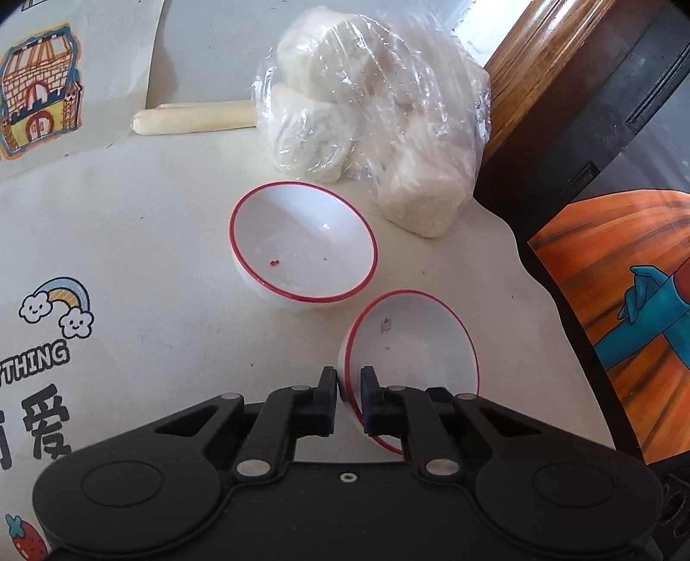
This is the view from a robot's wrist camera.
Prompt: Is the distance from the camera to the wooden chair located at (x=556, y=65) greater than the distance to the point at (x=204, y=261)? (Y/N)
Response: Y

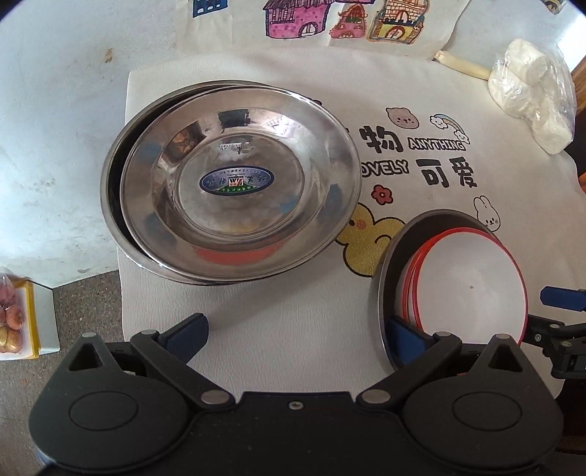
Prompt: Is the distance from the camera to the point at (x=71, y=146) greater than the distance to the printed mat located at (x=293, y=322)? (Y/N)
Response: Y

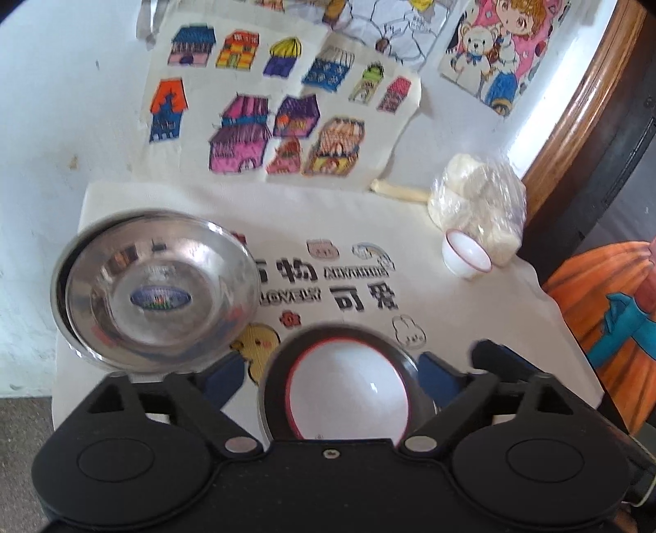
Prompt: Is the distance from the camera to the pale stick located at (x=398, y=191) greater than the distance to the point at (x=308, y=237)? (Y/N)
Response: Y

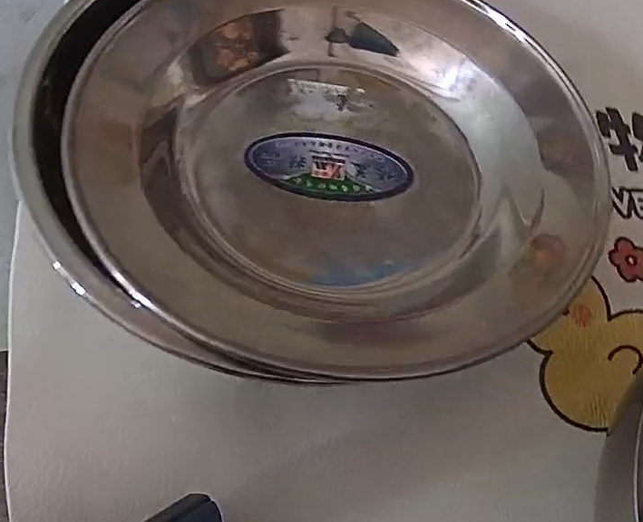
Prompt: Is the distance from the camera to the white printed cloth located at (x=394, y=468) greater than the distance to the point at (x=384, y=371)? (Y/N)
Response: Y

